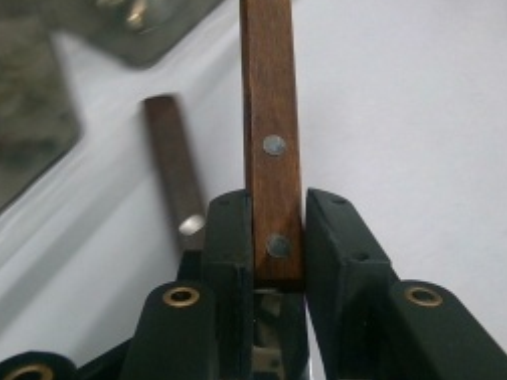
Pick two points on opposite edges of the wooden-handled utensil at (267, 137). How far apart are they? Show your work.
Real size ~ 1.3 cm
Opposite edges: (243, 139), (297, 136)
Apparent size = sqrt((297 - 243)**2 + (139 - 136)**2) = 54 px
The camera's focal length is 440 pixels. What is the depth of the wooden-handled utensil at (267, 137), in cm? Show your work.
Depth = focal length * real size / apparent size = 440 * 1.3 / 54 = 10.6 cm
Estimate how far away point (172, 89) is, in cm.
19.3
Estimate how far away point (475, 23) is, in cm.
23.6
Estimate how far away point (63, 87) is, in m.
0.150
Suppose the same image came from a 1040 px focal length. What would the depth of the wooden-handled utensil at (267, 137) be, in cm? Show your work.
Depth = focal length * real size / apparent size = 1040 * 1.3 / 54 = 25.0 cm
